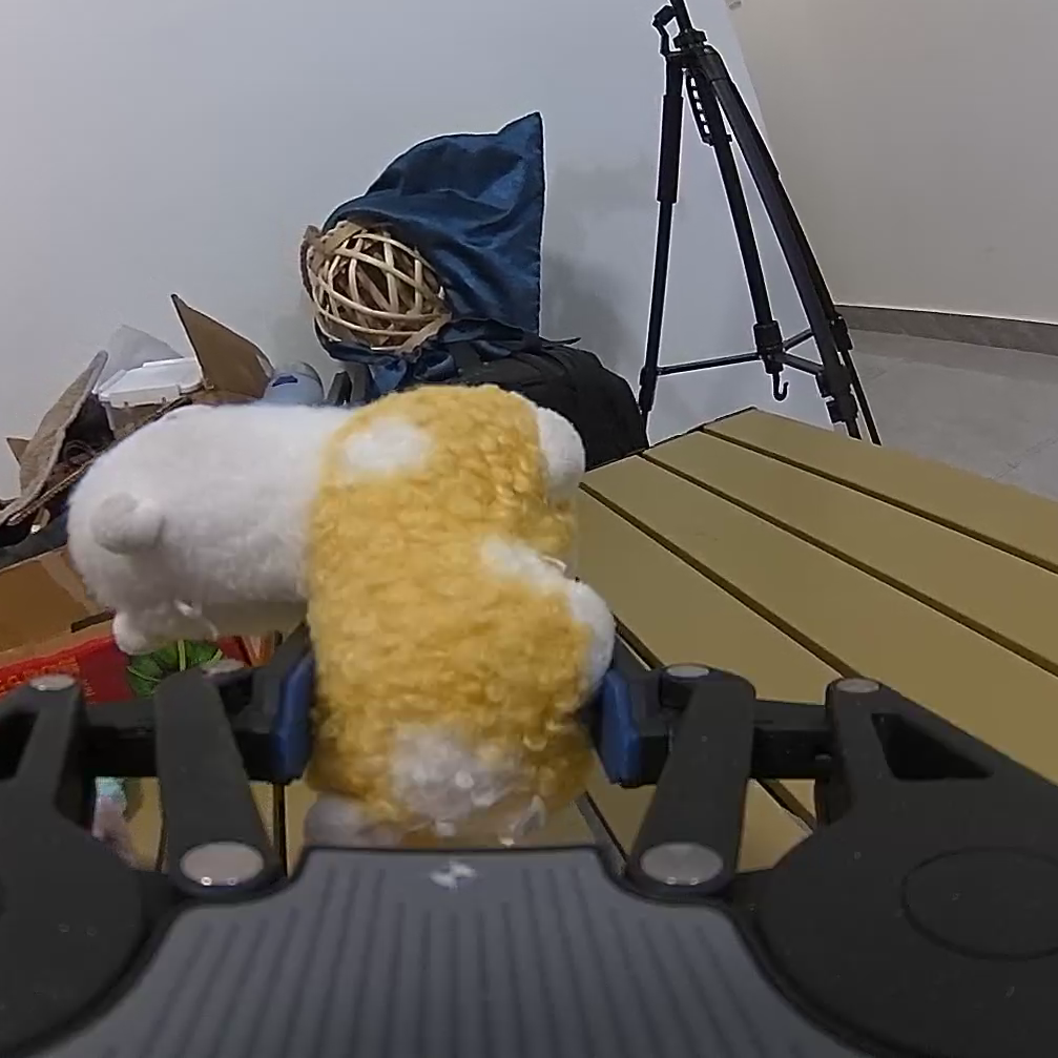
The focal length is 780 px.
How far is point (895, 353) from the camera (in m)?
2.256
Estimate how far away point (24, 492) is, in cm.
72.6
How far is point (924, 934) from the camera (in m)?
0.042
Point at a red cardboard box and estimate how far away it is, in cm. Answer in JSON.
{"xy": [1, 628], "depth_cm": 58.1}
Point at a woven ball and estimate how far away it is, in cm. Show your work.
Location: (375, 292)
Edges: (359, 223), (388, 349)
Apparent span = √((388 − 359)² + (349 − 223)²) = 129 px
True span ≈ 17.1 cm
Distance from the camera = focal length × true span / apparent span = 780 × 17.1 / 129 = 103.4 cm
